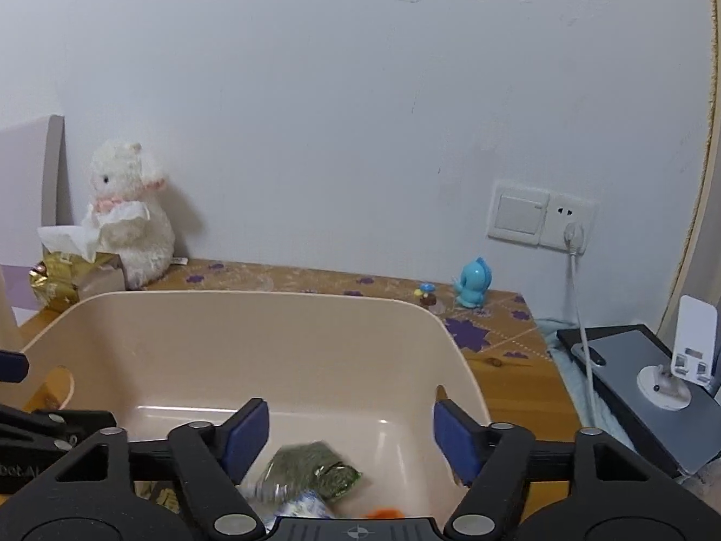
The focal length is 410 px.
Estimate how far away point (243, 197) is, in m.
0.607
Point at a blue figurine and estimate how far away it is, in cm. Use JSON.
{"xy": [475, 283], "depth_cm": 54.7}
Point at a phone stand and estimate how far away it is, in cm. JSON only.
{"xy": [685, 362], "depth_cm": 38.7}
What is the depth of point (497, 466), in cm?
7.6
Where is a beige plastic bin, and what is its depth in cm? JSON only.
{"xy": [252, 301], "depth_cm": 30.5}
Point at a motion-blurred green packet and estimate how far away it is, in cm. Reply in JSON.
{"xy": [314, 470], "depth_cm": 26.8}
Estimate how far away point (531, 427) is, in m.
0.355
